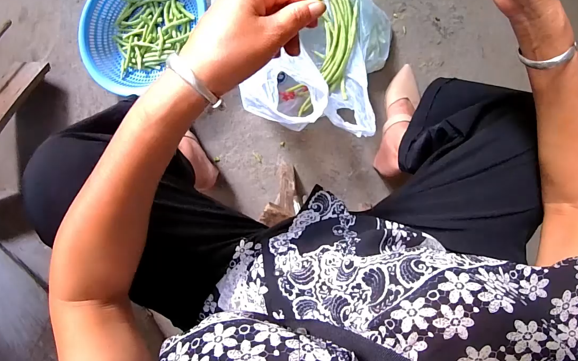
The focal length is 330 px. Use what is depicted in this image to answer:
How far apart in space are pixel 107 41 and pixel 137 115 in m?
0.546

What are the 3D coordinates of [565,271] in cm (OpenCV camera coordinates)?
(21.1, 7.7, 17.7)

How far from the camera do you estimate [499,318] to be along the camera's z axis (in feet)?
0.523

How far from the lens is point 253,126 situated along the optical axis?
68.5 cm

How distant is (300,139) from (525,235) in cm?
49.2

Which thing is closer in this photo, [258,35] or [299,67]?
[258,35]

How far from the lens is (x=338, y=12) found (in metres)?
0.561

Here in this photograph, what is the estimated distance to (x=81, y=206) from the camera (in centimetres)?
20.0

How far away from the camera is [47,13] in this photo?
1.821 feet

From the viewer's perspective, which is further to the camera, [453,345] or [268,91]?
[268,91]

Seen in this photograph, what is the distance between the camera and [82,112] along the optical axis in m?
0.651

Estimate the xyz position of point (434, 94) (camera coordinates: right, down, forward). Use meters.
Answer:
(0.257, -0.149, 0.520)

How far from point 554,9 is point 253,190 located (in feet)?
2.115

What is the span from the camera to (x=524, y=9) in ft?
0.586

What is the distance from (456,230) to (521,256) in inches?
4.05

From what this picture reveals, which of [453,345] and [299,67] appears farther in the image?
[299,67]

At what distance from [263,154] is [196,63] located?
1.675ft

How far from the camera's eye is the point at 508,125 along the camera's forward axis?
1.022 feet

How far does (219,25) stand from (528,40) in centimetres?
24.4

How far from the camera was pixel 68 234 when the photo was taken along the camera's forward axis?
20.3cm

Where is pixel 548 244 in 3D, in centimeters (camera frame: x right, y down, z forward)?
(24.5, 6.7, 23.4)
